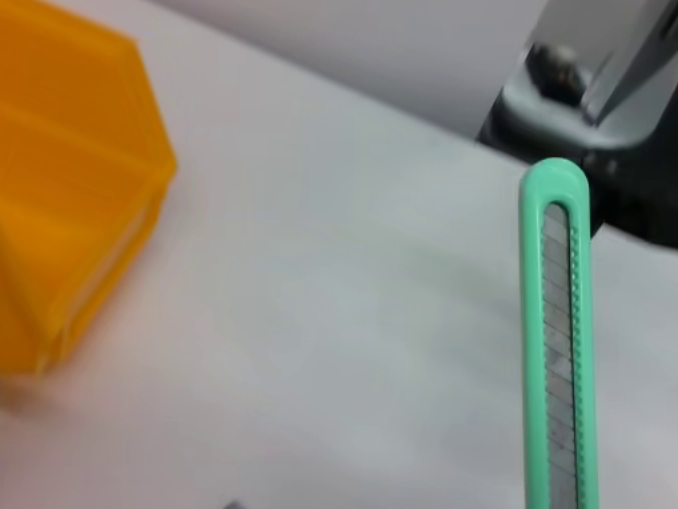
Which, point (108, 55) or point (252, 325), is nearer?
point (108, 55)

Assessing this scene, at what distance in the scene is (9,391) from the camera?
14.89 inches

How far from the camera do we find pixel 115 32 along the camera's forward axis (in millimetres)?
401

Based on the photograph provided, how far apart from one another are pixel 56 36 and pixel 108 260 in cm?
11.1

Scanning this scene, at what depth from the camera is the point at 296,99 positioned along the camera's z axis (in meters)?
0.652

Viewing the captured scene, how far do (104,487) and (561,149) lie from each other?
1666mm

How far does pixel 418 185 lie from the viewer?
24.34 inches

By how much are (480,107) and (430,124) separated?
0.152 feet

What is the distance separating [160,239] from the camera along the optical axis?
1.590ft

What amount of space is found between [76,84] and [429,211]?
27.7cm

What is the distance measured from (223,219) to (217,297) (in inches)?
2.79

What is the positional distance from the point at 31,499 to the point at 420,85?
49.6 cm

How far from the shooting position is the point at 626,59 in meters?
1.917

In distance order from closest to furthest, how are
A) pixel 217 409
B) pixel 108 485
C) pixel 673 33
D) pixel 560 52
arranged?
pixel 108 485, pixel 217 409, pixel 673 33, pixel 560 52

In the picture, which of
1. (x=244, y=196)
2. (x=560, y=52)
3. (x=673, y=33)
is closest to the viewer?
(x=244, y=196)

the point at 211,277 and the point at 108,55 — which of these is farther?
the point at 211,277

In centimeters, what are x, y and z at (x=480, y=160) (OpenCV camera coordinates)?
(11.8, -7.9, 67.6)

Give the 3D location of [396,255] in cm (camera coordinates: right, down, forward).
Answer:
(3.9, 0.0, 54.7)

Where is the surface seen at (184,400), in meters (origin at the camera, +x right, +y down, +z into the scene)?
(-0.077, 0.073, 0.405)

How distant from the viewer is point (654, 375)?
54.5 centimetres

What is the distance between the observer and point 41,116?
0.425 metres

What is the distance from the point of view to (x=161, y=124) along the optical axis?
0.425 meters

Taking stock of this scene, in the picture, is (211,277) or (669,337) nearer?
(211,277)
